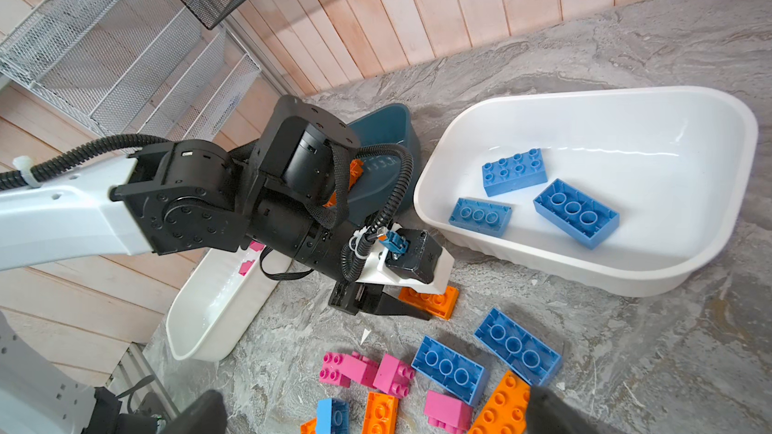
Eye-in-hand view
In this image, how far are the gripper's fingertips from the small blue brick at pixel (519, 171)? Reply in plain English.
About 31.1 centimeters from the small blue brick at pixel (519, 171).
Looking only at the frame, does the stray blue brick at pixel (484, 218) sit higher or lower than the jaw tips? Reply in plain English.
The stray blue brick at pixel (484, 218) is higher in the frame.
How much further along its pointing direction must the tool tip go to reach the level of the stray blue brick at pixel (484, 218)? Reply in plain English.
About 25.5 centimeters, forward only.
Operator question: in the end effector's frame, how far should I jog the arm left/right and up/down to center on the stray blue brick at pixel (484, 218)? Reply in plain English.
Aligning the claw with the stray blue brick at pixel (484, 218) in the gripper's own frame takes 13.1 centimeters right and 6.0 centimeters down.
